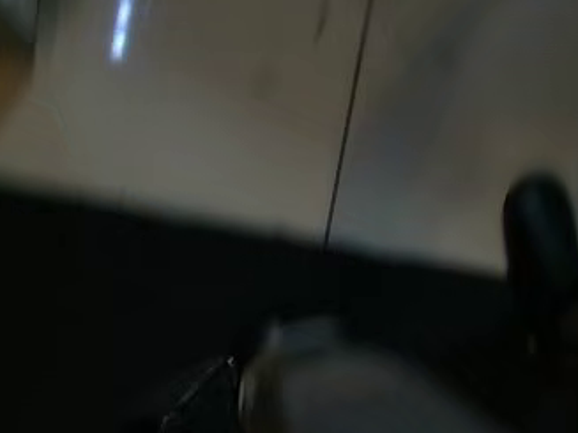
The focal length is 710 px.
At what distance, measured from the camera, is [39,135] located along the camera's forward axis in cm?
58.9

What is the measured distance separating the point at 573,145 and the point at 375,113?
0.187 metres

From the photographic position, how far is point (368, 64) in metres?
0.615

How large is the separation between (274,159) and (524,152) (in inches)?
8.78

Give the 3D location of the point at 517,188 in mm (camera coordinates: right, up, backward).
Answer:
(204, 26, -622)

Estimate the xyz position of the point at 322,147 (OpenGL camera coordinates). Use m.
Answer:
(0.030, 0.057, -0.613)

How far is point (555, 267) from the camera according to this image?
0.584 metres

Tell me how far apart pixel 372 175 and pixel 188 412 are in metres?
0.538

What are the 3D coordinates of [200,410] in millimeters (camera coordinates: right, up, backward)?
(-12, -26, -93)

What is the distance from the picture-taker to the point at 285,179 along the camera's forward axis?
2.005ft

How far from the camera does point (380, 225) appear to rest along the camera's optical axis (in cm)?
61.8

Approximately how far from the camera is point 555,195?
23.83 inches

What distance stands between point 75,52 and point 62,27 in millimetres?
19

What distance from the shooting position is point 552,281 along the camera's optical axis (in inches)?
22.93

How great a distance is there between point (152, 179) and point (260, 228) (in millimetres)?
94

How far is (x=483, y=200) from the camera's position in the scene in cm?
62.4

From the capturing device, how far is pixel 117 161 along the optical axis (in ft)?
1.958

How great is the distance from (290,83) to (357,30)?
0.073m
